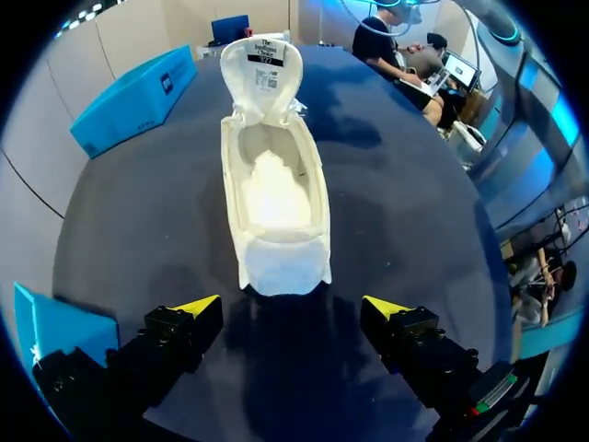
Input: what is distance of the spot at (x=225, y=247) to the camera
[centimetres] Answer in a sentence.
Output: The spot at (x=225, y=247) appears at a camera distance of 21.0 centimetres.
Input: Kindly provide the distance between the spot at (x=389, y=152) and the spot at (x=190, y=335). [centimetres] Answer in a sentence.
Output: In the real scene, the spot at (x=389, y=152) and the spot at (x=190, y=335) are separated by 34.3 centimetres, point to point.
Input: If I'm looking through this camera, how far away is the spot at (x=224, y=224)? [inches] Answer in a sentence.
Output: From where the picture was taken, the spot at (x=224, y=224) is about 8.7 inches away.
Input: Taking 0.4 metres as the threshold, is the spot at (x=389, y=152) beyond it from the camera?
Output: No
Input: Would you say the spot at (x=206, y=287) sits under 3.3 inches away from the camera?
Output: No
